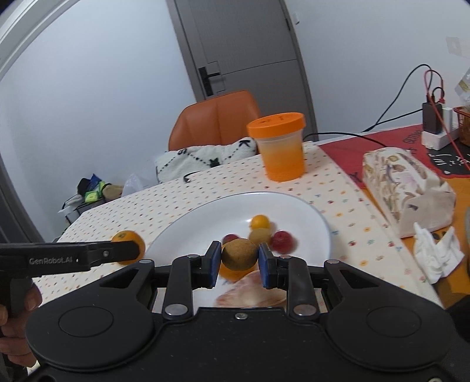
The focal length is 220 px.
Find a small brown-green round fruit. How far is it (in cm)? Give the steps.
Position in the image: (240, 252)
Opposite edges: (239, 238), (239, 270)
Size in pixels = 270 - 238 = 32 px
Physical size ≈ 1.9 cm
Distance = focal length × physical size / size in pixels = 220 × 1.9 / 32 = 13.1 cm
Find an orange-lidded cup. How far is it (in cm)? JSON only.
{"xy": [278, 133], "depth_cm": 33.8}
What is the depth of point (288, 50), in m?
1.43
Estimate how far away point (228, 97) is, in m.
0.92
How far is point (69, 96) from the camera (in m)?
1.38
